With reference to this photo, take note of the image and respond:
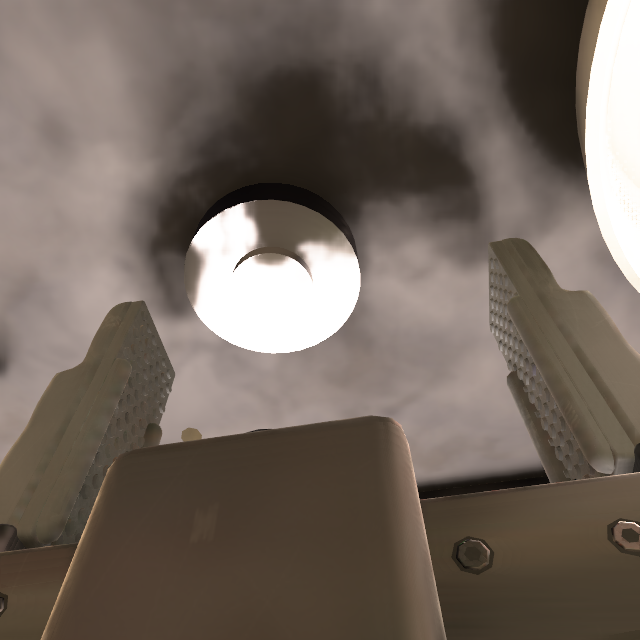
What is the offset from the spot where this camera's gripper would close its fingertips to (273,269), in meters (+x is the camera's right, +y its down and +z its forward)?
(-0.013, -0.012, -0.002)

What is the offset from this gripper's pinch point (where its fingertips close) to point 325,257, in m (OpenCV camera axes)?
(0.002, -0.016, 0.000)

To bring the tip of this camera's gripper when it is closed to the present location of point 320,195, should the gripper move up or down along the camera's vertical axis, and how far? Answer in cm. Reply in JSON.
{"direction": "up", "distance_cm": 3.4}

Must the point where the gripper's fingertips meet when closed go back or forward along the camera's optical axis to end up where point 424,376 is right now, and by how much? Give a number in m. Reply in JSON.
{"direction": "forward", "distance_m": 0.042}

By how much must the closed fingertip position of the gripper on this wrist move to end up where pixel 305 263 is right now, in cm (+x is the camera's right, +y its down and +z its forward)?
(-0.4, -1.4, 0.1)

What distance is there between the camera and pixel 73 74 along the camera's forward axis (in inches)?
5.61

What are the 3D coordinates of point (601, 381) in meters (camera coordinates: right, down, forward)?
(0.049, 0.011, 0.096)

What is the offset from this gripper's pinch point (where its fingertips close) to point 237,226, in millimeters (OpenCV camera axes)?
(-23, -24, -5)

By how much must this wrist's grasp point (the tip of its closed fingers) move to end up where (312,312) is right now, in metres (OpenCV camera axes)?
(-0.002, 0.000, 0.011)

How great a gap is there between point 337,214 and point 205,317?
5.1 centimetres

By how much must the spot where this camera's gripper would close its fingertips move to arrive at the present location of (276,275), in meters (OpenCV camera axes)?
(-0.012, -0.011, -0.001)

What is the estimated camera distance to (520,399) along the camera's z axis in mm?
129

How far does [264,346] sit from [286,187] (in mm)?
51

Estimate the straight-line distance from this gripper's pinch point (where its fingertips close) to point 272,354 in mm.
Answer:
42

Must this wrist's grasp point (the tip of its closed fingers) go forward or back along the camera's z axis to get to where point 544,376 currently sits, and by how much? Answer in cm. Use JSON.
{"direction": "back", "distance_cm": 5.4}

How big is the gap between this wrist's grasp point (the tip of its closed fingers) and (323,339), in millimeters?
18

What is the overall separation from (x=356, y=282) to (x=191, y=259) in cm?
4.8

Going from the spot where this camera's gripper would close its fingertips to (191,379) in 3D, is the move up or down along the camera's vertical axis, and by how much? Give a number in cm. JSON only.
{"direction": "down", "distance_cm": 2.4}

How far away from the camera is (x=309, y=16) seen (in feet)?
0.446

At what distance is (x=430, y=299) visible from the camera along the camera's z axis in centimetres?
18.2
